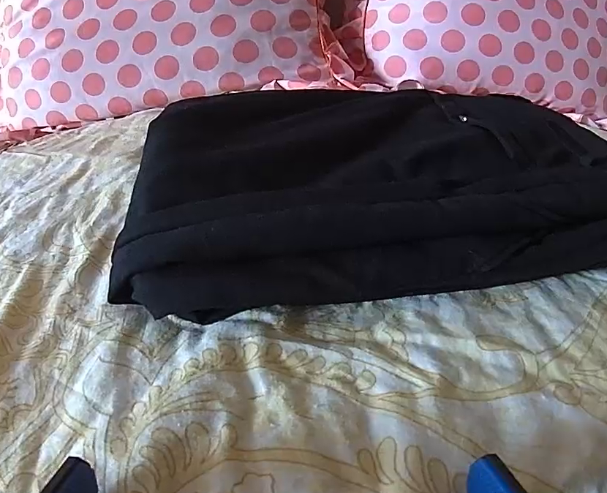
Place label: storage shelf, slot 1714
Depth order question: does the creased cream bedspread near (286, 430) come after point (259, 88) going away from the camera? no
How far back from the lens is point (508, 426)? It's 12.2 centimeters away.
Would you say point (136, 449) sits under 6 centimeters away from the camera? no
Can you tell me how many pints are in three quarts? There are six pints in three quarts.
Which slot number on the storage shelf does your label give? The label gives slot 1714.
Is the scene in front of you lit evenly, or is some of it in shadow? The lighting is uneven, with some brighter patches and some shadowed areas.
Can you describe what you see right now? I see a black garment or cloth lying on a cream and gold patterned bedspread, with pink polka-dot pillows behind it and my gripper tips at the bottom edge.
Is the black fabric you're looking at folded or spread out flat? The black fabric is folded.
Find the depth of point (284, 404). Looks like 13.4 centimeters.
